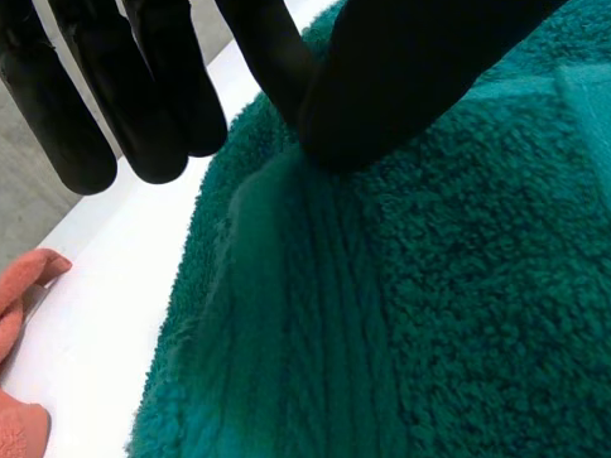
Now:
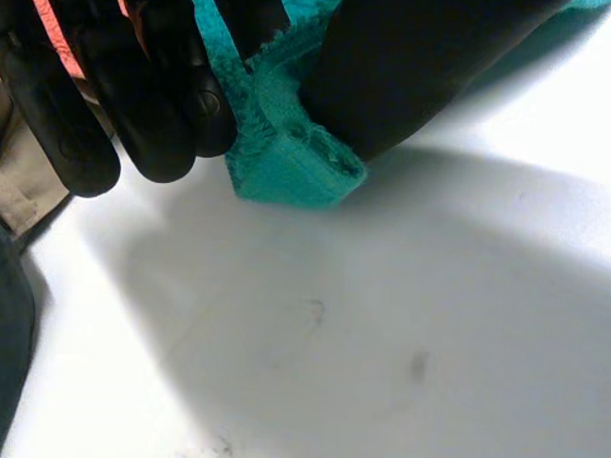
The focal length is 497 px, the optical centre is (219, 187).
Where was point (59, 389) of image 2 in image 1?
out of view
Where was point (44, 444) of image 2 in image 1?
out of view
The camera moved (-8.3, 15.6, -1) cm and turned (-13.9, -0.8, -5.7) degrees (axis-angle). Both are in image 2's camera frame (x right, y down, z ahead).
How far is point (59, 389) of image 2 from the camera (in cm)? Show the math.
Match in image 1: out of view, so can't triangulate
Estimated depth: about 16.0 cm
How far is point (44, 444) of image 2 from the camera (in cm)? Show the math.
Match in image 1: out of view, so can't triangulate
Estimated depth: about 15.3 cm
